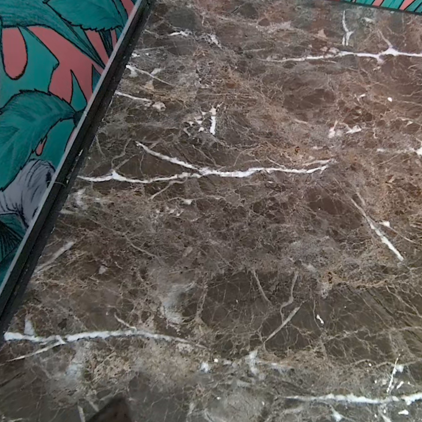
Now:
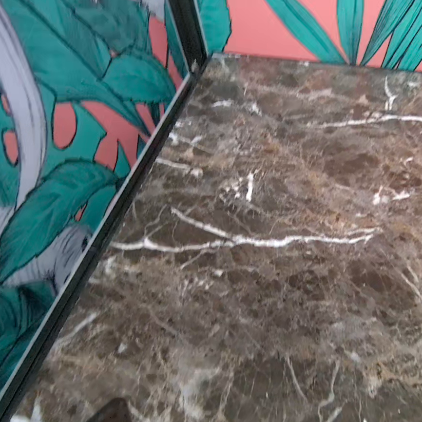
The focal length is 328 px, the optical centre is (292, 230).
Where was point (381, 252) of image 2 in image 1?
[335, 181]
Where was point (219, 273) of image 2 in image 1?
[188, 201]
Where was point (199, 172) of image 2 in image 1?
[161, 105]
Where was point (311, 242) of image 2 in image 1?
[272, 173]
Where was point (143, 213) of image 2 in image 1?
[108, 146]
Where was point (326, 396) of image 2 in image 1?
[286, 299]
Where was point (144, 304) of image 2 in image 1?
[119, 232]
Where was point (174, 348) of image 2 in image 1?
[152, 268]
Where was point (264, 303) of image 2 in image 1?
[232, 227]
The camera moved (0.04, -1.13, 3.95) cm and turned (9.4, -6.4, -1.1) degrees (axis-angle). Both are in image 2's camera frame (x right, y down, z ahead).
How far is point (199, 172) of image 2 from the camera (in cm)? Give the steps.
Match in image 1: (161, 105)
Lens distortion: small, but non-square pixels can throw off triangulation
Depth ≈ 39.9 cm
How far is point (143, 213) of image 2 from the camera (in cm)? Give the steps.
Match in image 1: (108, 146)
Lens distortion: small, but non-square pixels can throw off triangulation
Depth ≈ 37.1 cm
